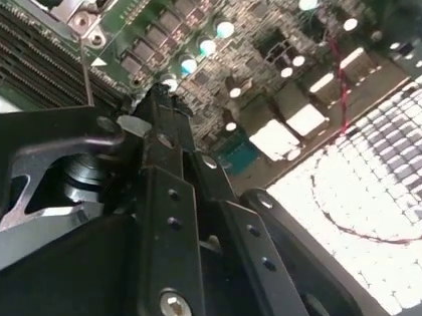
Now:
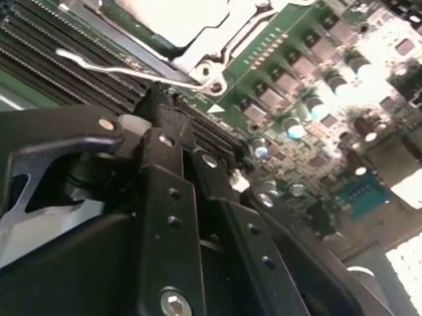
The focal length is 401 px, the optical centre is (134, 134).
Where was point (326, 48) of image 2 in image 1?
[187, 5]
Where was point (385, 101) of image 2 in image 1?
[250, 62]
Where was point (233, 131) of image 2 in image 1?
[117, 86]
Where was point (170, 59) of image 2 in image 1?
[49, 9]
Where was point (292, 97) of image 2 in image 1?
[167, 54]
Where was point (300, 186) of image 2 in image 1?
hidden
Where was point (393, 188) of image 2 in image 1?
[251, 138]
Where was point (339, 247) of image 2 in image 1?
hidden
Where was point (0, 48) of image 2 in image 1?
out of view
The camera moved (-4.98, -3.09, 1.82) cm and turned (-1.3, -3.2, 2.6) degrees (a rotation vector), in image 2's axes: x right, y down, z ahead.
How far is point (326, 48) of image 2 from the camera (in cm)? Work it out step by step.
In image 1: (187, 5)
Lens distortion: small
Without the rotation = (187, 5) rotated by (1.3, 3.2, -2.6) degrees = (204, -9)
Disparity in x = 204 − 326 = -122 px
Pixels from centre = 204 − 134 = 70 px
Depth = (focal length × move right − pixels from centre × move ahead) / disparity = (401 × (-4.98) − 70 × 1.82) / (-122) = (-1996.98 − 127.4) / (-122) = -2124.38 / (-122) = 17.4 cm
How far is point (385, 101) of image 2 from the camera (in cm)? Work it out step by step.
In image 1: (250, 62)
Lens distortion: small
Without the rotation = (250, 62) rotated by (1.3, 3.2, -2.6) degrees = (272, 45)
Disparity in x = 272 − 385 = -113 px
Pixels from centre = 272 − 134 = 138 px
Depth = (focal length × move right − pixels from centre × move ahead) / disparity = (401 × (-4.98) − 138 × 1.82) / (-113) = (-1996.98 − 251.16) / (-113) = -2248.14 / (-113) = 19.9 cm
